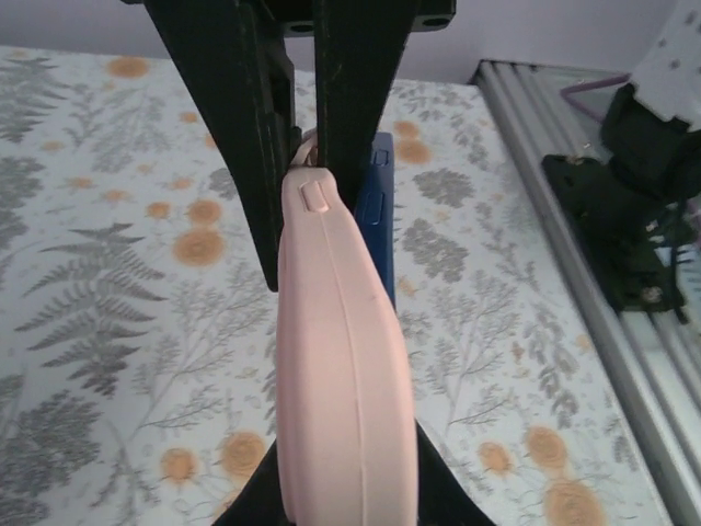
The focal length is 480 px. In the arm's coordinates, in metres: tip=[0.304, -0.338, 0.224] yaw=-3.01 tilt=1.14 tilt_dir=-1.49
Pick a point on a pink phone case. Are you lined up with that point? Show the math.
Pink phone case: pixel (344, 362)
Where the gripper would land if it went straight down: (348, 433)
Gap right in the picture ≈ -0.006 m
Gap up in the picture ≈ -0.005 m (measured parallel to the ground, though from here the point appears above the landing spot)
Picture right, in the arm's axes = (cos(yaw), sin(yaw)) = (cos(-3.01), sin(-3.01)) = (-0.991, -0.131)
Picture up, in the arm's axes = (-sin(yaw), cos(yaw)) = (0.131, -0.991)
Move = gap right × picture right + gap up × picture up = -0.006 × (-0.991, -0.131) + (-0.005) × (0.131, -0.991) = (0.005, 0.006) m
New position = tip + move = (0.304, -0.338) + (0.005, 0.006) = (0.309, -0.332) m
Length of the move = √(0.005² + 0.006²) = 0.008 m
Lined up (within 0.02 m)? 0.008 < 0.02, so yes
